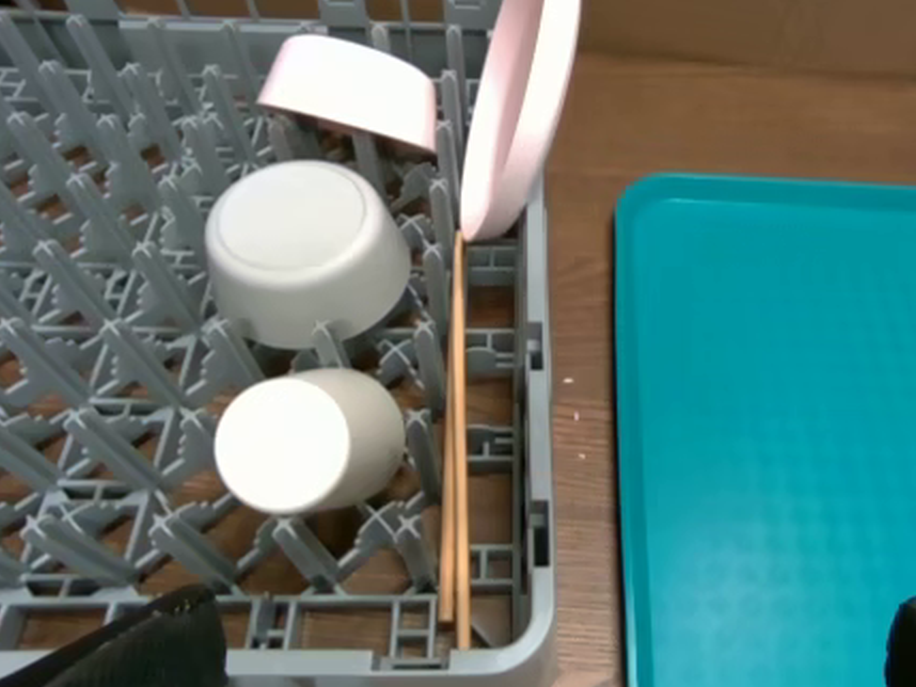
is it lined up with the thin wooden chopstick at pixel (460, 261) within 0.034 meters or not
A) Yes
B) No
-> B
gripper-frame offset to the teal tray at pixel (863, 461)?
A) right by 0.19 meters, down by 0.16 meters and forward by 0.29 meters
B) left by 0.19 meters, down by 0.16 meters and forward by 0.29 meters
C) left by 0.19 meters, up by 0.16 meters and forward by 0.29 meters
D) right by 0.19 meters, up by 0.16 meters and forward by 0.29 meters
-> A
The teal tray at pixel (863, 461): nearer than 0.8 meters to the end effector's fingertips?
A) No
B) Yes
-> B
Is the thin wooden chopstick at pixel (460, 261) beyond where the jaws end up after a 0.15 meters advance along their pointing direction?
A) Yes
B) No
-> A
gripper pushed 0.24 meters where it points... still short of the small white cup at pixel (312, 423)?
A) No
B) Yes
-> A
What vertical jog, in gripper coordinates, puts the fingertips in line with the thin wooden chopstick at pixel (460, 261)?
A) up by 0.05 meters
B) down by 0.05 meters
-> B
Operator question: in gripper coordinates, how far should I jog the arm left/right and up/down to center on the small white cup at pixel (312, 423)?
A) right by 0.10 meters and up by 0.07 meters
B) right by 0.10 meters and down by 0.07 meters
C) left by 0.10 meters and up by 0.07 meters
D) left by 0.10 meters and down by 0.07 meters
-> D
